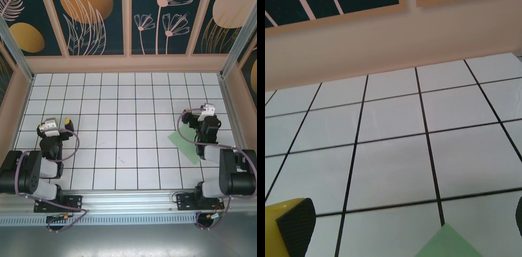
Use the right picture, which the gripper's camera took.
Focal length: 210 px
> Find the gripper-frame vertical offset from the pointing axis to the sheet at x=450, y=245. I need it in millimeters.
Down by 100 millimetres.
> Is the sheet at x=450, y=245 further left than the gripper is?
Nope.
